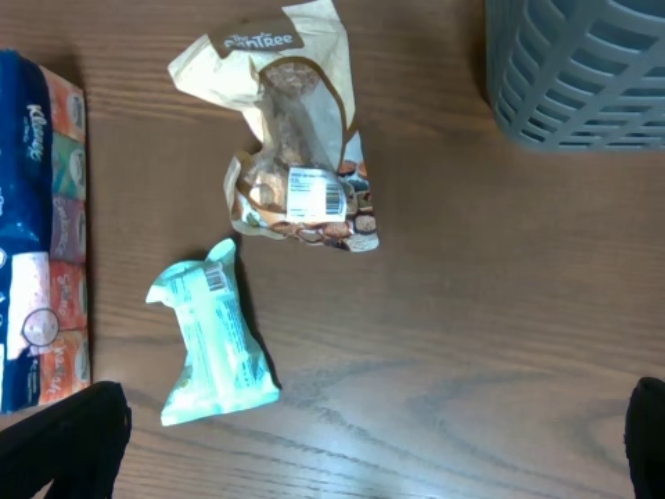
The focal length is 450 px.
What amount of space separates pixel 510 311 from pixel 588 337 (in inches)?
2.35

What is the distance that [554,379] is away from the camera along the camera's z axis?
332mm

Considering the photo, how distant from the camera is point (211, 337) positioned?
0.325m

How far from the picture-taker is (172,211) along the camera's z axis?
15.16 inches

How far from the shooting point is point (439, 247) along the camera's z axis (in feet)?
1.162

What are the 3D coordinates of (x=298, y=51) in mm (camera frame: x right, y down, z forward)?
(-26, -154, 351)

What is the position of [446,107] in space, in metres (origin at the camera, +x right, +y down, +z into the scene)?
(0.094, -0.117, 0.368)

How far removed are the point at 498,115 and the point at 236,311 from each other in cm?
24.2

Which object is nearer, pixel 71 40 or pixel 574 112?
pixel 574 112

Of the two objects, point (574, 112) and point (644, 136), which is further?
point (644, 136)

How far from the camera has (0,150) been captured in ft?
1.073

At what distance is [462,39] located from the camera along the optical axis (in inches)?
14.71

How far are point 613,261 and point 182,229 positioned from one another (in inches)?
13.58

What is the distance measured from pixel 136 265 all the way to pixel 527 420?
1.100 feet

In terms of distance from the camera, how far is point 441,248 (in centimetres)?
35.4

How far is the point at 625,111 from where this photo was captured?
0.785 ft

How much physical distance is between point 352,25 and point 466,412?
1.085 ft

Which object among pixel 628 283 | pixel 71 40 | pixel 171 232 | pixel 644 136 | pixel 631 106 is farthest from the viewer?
pixel 71 40

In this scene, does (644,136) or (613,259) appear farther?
(613,259)

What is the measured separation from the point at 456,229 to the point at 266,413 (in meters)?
0.209

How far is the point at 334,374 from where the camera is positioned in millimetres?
352

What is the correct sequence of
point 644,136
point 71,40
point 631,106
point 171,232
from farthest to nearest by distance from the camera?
point 71,40 → point 171,232 → point 644,136 → point 631,106

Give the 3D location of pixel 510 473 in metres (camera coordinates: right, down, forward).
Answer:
(0.132, 0.166, 0.328)
